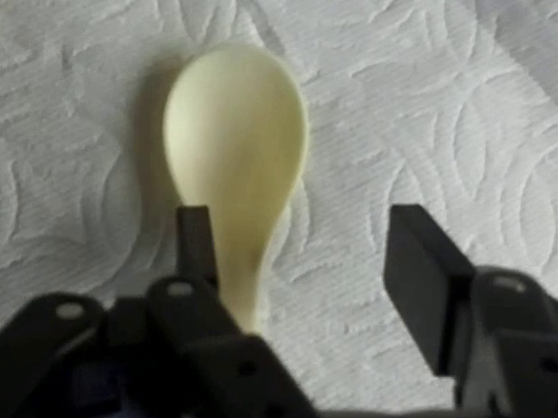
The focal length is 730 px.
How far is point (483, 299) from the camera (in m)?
0.122
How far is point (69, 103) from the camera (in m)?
0.185
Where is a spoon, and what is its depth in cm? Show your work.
Pixel: (237, 120)
Opposite edges: (166, 168), (290, 199)
Span in the image = √((290 − 166)² + (199 − 168)²) = 128 px
Physical span ≈ 3.2 cm
Depth = focal length × physical span / span in the image = 730 × 3.2 / 128 = 18.2 cm
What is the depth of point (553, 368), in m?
0.096
